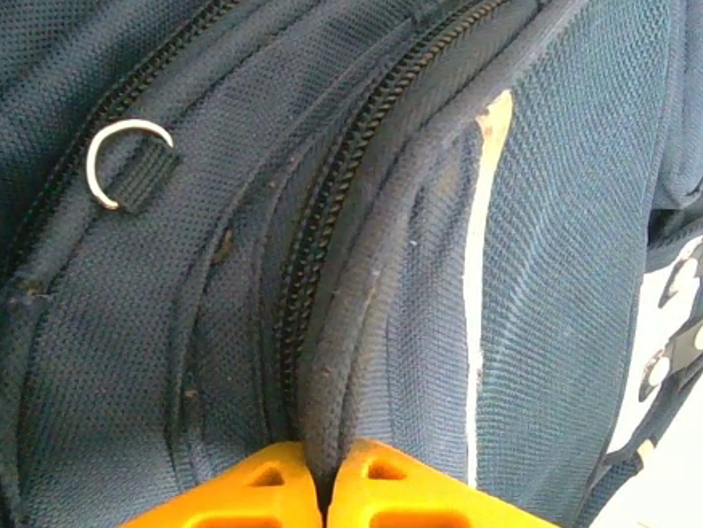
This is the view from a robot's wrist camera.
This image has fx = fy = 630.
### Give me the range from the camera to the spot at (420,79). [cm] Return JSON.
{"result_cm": 9}

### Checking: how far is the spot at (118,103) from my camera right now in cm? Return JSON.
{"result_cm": 9}

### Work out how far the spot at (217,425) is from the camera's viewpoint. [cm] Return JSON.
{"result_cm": 10}

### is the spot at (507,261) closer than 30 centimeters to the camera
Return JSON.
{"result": true}

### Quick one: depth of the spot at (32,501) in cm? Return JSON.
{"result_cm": 9}

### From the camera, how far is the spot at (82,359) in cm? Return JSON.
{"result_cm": 9}

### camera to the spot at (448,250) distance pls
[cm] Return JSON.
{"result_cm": 11}

